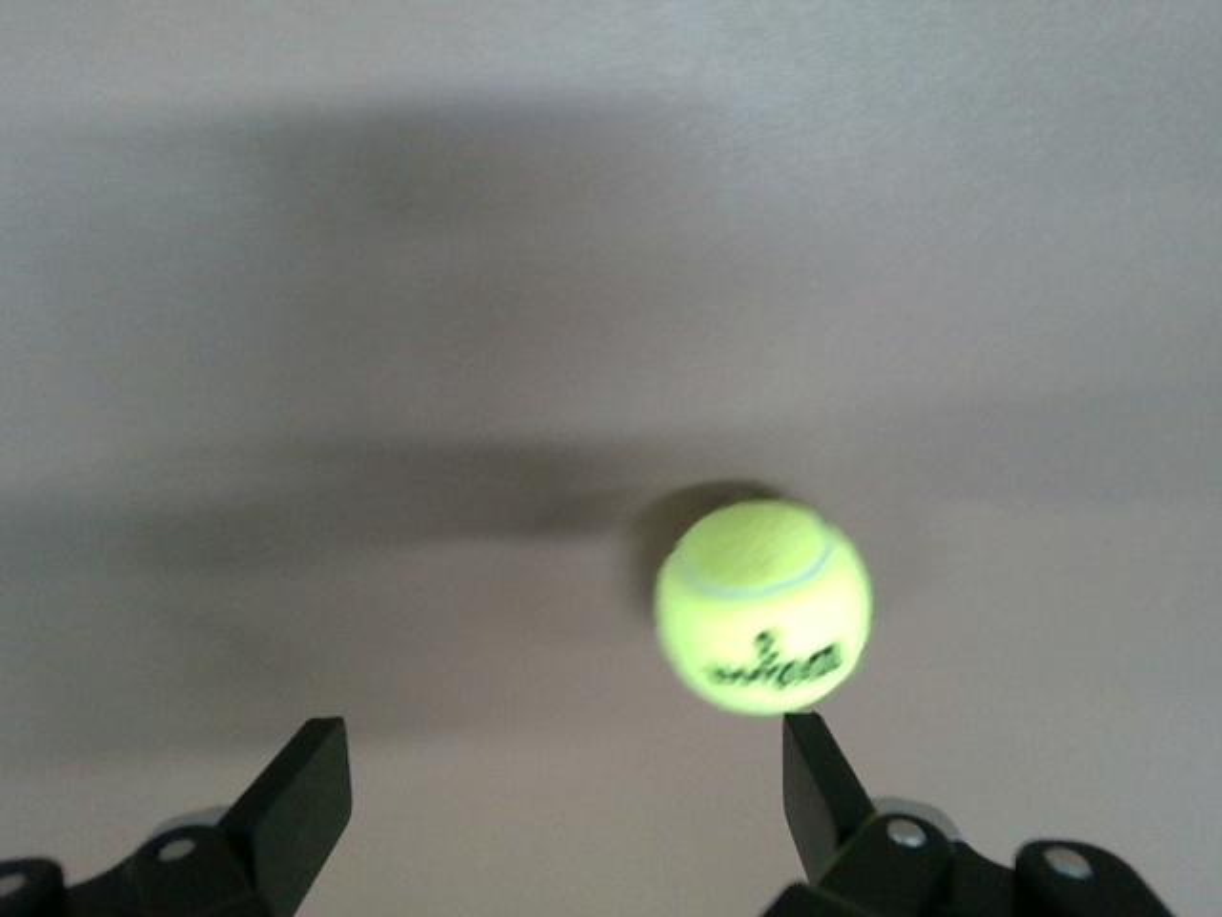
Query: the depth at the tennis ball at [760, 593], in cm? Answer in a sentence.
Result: Along the camera's viewing axis, the tennis ball at [760, 593] is 21cm out.
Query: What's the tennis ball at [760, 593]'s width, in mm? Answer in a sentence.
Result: Width-wise, the tennis ball at [760, 593] comes in at 65mm.
